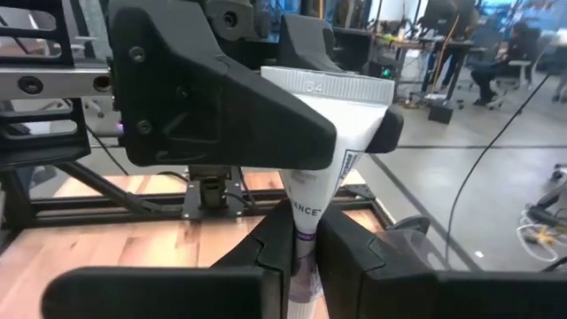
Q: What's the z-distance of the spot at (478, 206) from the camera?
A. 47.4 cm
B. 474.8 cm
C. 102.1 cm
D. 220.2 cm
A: D
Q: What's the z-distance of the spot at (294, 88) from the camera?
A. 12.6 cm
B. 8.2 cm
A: B
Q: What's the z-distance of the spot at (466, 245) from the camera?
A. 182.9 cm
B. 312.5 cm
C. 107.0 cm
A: A
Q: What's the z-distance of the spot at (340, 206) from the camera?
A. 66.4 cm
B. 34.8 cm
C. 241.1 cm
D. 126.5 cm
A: A
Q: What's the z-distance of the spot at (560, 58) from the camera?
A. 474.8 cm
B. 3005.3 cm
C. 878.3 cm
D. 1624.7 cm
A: A
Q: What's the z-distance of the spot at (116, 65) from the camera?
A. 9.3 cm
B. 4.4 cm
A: A
